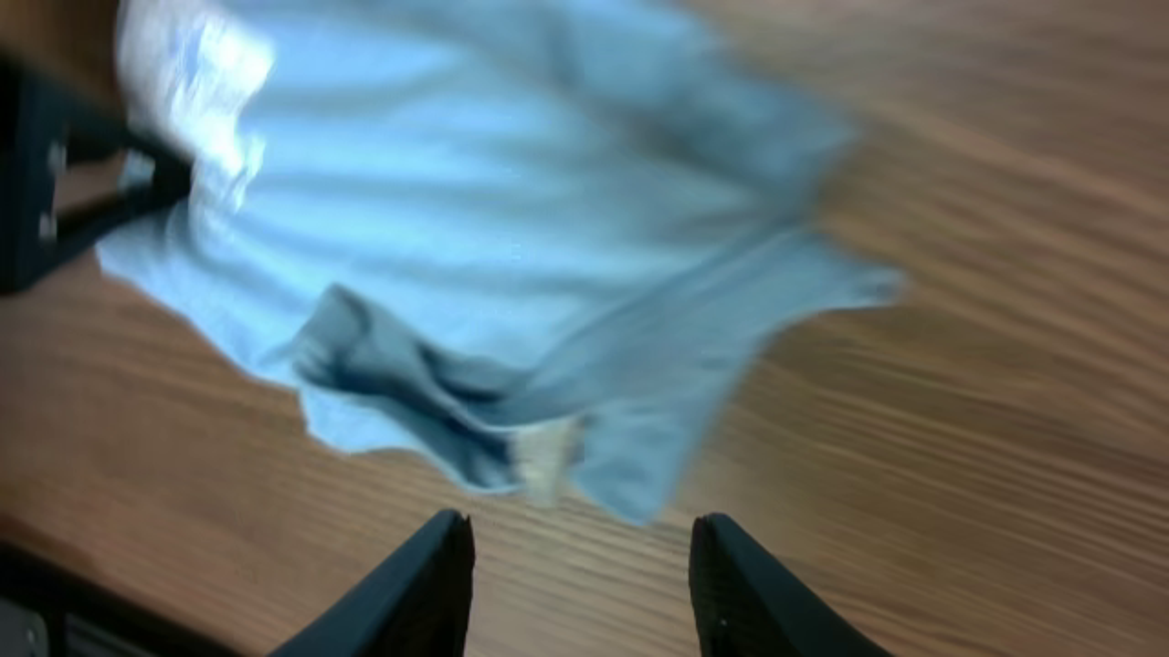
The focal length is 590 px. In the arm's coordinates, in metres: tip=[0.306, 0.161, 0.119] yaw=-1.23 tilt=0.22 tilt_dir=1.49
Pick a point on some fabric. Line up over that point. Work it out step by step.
Fabric: pixel (494, 245)
Where the gripper would land: (651, 315)
Error right in the image ≈ -0.053 m
Error up in the image ≈ 0.023 m
Image right, in the arm's axes = (cos(yaw), sin(yaw)) = (cos(-1.23), sin(-1.23)) = (0.334, -0.942)
Image up, in the arm's axes = (-sin(yaw), cos(yaw)) = (0.942, 0.334)
Move = error right · image right + error up · image up = -0.053 · (0.334, -0.942) + 0.023 · (0.942, 0.334) = (0.004, 0.058) m
New position = tip + move = (0.306, 0.161) + (0.004, 0.058) = (0.310, 0.219) m
Length of the move = √(0.004² + 0.058²) = 0.058 m
Lined up already (within 0.02 m)? 0.058 ≥ 0.02, so no
